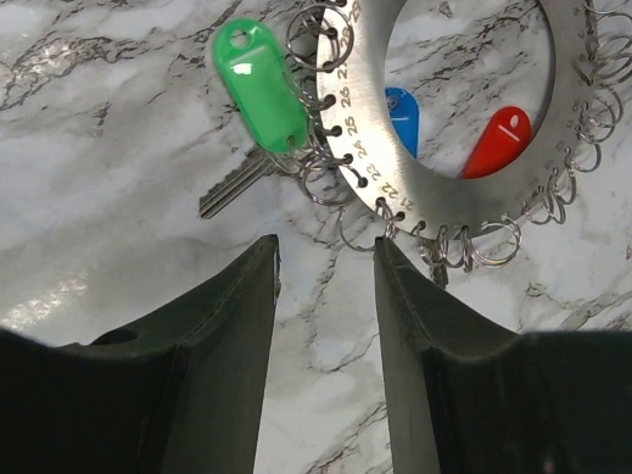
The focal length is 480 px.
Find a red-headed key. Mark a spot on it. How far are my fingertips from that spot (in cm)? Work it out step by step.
Where the fingertips would meet: at (325, 247), depth: about 14.9 cm
Red-headed key: at (505, 138), depth: about 21.3 cm
Ahead = object depth - fingertip depth = 21.3 - 14.9 = 6.4 cm
Right of the fingertips: about 7.8 cm
Down from the fingertips: about -4.1 cm
Distance = sqrt(ahead^2 + right^2 + down^2) = sqrt(6.4^2 + 7.8^2 + (-4.1)^2) = 10.9 cm
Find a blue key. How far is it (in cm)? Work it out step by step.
Pixel: (403, 107)
Edge pixels: (399, 89), (413, 156)
Size in pixels = sqrt((413 - 399)^2 + (156 - 89)^2) = 68 px
True size: about 2.7 cm
Distance from the camera = focal length * true size / size in pixels = 480 * 2.7 / 68 = 19.1 cm
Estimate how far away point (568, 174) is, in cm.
23.7
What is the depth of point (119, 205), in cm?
16.3
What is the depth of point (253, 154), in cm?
17.5
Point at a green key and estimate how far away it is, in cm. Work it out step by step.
Pixel: (246, 50)
Edge pixels: (231, 22), (294, 148)
Size in pixels = sqrt((294 - 231)^2 + (148 - 22)^2) = 141 px
True size: about 4.8 cm
Distance from the camera = focal length * true size / size in pixels = 480 * 4.8 / 141 = 16.3 cm
